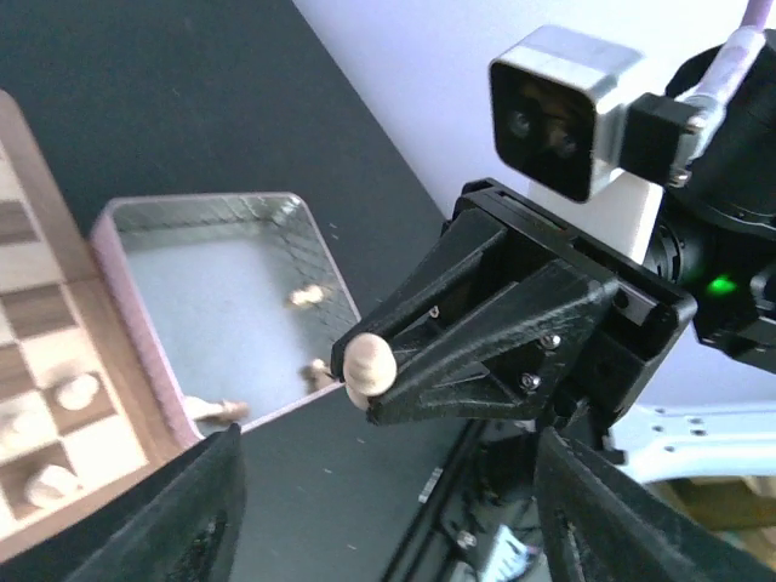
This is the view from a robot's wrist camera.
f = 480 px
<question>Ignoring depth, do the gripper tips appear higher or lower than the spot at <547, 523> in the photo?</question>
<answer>higher</answer>
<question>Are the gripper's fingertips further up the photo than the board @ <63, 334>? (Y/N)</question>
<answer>N</answer>
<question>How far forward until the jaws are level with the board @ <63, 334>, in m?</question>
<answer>0.165 m</answer>
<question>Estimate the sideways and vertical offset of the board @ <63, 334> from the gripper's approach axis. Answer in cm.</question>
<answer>19.5 cm to the left / 7.0 cm down</answer>
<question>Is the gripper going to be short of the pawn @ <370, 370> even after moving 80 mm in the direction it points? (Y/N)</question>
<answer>N</answer>
